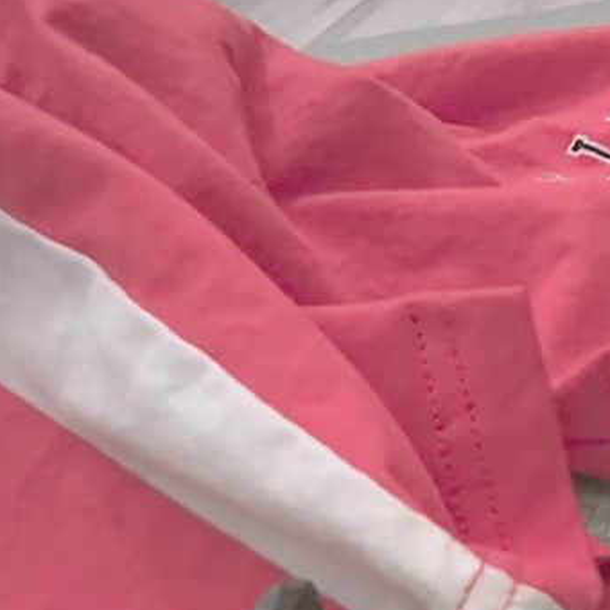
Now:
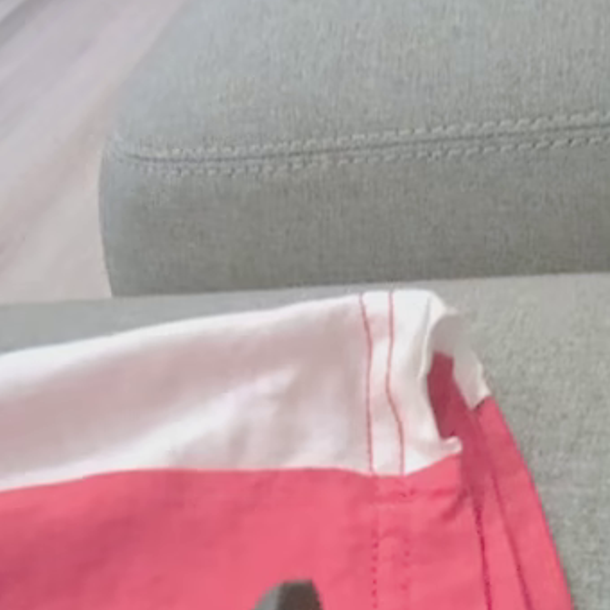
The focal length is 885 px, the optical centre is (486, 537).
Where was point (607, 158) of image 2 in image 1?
out of view
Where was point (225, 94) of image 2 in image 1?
out of view
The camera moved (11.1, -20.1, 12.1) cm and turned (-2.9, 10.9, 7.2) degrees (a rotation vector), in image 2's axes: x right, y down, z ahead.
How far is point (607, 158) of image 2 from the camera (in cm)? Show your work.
Match in image 1: out of view, so can't triangulate
Depth by eye: about 32.0 cm
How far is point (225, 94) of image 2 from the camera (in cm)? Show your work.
Match in image 1: out of view, so can't triangulate
Depth by eye: about 36.6 cm
